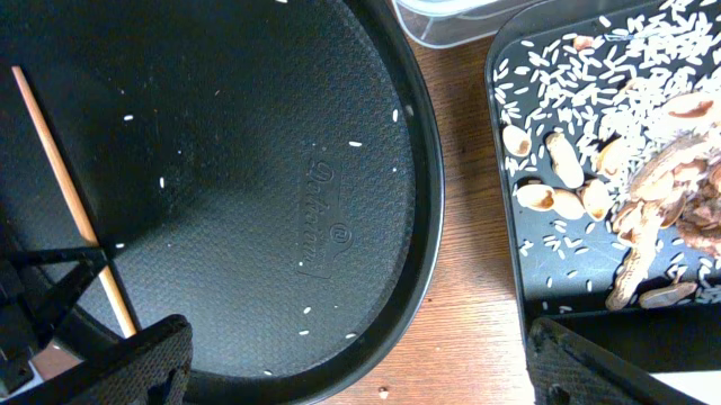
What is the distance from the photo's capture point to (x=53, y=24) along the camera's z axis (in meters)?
0.233

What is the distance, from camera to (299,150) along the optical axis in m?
0.225

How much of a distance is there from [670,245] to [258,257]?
0.249 meters

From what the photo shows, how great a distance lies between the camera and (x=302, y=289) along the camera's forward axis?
257mm

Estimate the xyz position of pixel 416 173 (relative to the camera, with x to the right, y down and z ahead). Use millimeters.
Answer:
(34, -16, 213)

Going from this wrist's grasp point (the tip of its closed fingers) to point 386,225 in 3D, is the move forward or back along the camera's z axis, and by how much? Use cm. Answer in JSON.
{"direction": "forward", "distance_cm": 13.3}

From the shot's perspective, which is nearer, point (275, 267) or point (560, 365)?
point (560, 365)

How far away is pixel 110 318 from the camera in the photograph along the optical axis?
0.304m

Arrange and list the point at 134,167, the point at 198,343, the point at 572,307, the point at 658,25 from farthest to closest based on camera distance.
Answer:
the point at 198,343 → the point at 134,167 → the point at 572,307 → the point at 658,25

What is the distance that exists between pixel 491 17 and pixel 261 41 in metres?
0.125

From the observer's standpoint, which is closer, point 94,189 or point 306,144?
point 306,144

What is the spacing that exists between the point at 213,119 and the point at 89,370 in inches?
7.52

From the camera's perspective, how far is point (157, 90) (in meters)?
0.233

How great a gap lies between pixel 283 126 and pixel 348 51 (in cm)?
5.9

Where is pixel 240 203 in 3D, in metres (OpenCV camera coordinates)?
(-0.079, 0.001, 0.246)

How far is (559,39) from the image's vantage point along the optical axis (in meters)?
0.181

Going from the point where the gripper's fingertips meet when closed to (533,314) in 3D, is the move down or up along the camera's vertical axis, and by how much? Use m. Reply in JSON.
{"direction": "down", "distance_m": 0.036}

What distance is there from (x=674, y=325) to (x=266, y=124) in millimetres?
262

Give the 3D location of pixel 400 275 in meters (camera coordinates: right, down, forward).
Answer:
(0.028, 0.048, 0.237)

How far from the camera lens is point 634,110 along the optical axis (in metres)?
0.183

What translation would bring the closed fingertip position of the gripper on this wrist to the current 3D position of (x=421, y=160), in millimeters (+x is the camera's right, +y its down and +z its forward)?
(36, -58, 111)

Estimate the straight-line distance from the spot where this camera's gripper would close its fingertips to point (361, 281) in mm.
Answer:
151

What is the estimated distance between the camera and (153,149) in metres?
0.246

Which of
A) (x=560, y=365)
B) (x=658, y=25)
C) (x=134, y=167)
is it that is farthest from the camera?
(x=134, y=167)

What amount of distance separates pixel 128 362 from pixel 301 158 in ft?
0.548

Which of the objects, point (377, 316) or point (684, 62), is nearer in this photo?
point (684, 62)

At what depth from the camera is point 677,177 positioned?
184 millimetres
